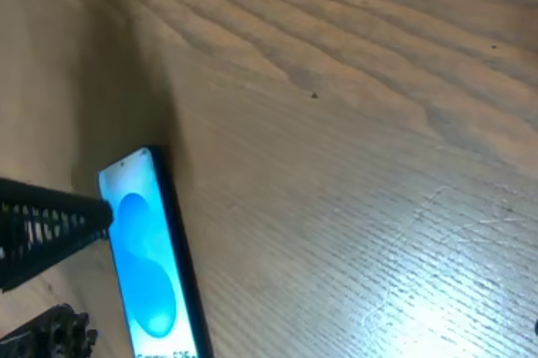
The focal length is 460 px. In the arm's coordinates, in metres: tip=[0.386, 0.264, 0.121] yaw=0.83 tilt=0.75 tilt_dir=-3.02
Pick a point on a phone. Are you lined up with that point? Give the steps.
Phone: pixel (155, 276)
Where the gripper would land if it went straight down: (467, 251)
Offset right in the picture ≈ -0.204 m
Offset up in the picture ≈ -0.036 m
Picture right, in the arm's axes = (cos(yaw), sin(yaw)) = (cos(0.83), sin(0.83)) = (0.675, 0.738)
Picture up, in the arm's axes = (-sin(yaw), cos(yaw)) = (-0.738, 0.675)
Move = offset right × picture right + offset up × picture up = -0.204 × (0.675, 0.738) + (-0.036) × (-0.738, 0.675) = (-0.111, -0.175) m
Goal = tip + move = (0.386, 0.264) + (-0.111, -0.175) = (0.275, 0.089) m
Length of the move = √((-0.111)² + (-0.175)²) = 0.207 m
Lined up (within 0.02 m)? 0.207 ≥ 0.02, so no
